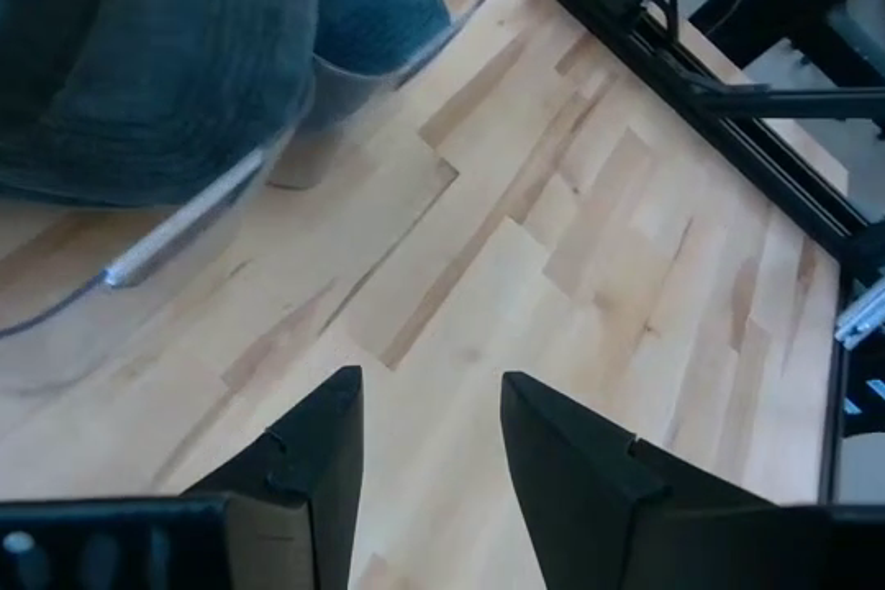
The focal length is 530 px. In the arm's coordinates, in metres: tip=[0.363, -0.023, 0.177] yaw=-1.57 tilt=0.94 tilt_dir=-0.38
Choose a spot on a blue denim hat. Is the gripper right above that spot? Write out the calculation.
Blue denim hat: pixel (379, 33)
Going straight down, the gripper lands at: (250, 498)
Error right in the picture ~ 0.013 m
Error up in the picture ~ 0.203 m
Picture right, in the arm's axes = (cos(yaw), sin(yaw)) = (cos(-1.57), sin(-1.57)) = (0.001, -1.000)
Picture up, in the arm's axes = (-sin(yaw), cos(yaw)) = (1.000, 0.001)
Move = error right * picture right + error up * picture up = 0.013 * (0.001, -1.000) + 0.203 * (1.000, 0.001) = (0.203, -0.013) m
Goal = tip + move = (0.363, -0.023) + (0.203, -0.013) = (0.566, -0.036) m
Length of the move = sqrt(0.203**2 + (-0.013)**2) = 0.203 m
Lined up (within 0.02 m)? 0.203 >= 0.02, so no
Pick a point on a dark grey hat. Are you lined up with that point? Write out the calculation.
Dark grey hat: pixel (108, 82)
Going straight down, the gripper lands at: (250, 498)
Error right in the picture ~ -0.090 m
Error up in the picture ~ 0.125 m
Picture right, in the arm's axes = (cos(yaw), sin(yaw)) = (cos(-1.57), sin(-1.57)) = (0.001, -1.000)
Picture up, in the arm's axes = (-sin(yaw), cos(yaw)) = (1.000, 0.001)
Move = error right * picture right + error up * picture up = -0.090 * (0.001, -1.000) + 0.125 * (1.000, 0.001) = (0.125, 0.090) m
Goal = tip + move = (0.363, -0.023) + (0.125, 0.090) = (0.488, 0.067) m
Length of the move = sqrt(0.125**2 + 0.090**2) = 0.154 m
Lined up (within 0.02 m)? 0.154 >= 0.02, so no
